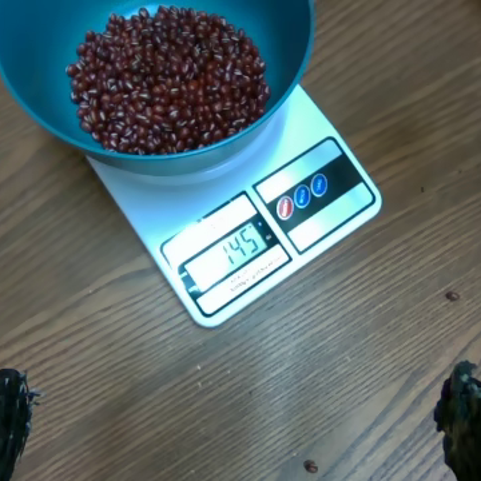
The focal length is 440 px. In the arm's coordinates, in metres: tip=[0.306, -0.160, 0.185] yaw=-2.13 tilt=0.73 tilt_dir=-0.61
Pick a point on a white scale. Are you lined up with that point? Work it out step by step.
White scale: pixel (234, 222)
Going straight down, the gripper lands at: (226, 374)
Gap right in the image ~ 0.004 m
Gap up in the image ~ 0.096 m
Image right, in the arm's axes = (cos(yaw), sin(yaw)) = (cos(-2.13), sin(-2.13)) = (-0.531, -0.848)
Image up, in the arm's axes = (-sin(yaw), cos(yaw)) = (0.848, -0.531)
Move = gap right * image right + gap up * image up = 0.004 * (-0.531, -0.848) + 0.096 * (0.848, -0.531) = (0.079, -0.054) m
New position = tip + move = (0.306, -0.160) + (0.079, -0.054) = (0.385, -0.214) m
Length of the move = sqrt(0.079**2 + (-0.054)**2) = 0.096 m
Lined up (within 0.02 m)? 0.096 >= 0.02, so no
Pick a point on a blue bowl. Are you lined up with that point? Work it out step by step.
Blue bowl: pixel (39, 27)
Going straight down, the gripper lands at: (226, 374)
Gap right in the image ~ -0.112 m
Gap up in the image ~ 0.192 m
Image right, in the arm's axes = (cos(yaw), sin(yaw)) = (cos(-2.13), sin(-2.13)) = (-0.531, -0.848)
Image up, in the arm's axes = (-sin(yaw), cos(yaw)) = (0.848, -0.531)
Move = gap right * image right + gap up * image up = -0.112 * (-0.531, -0.848) + 0.192 * (0.848, -0.531) = (0.222, -0.007) m
New position = tip + move = (0.306, -0.160) + (0.222, -0.007) = (0.528, -0.167) m
Length of the move = sqrt(0.222**2 + (-0.007)**2) = 0.222 m
Lined up (within 0.02 m)? 0.222 >= 0.02, so no
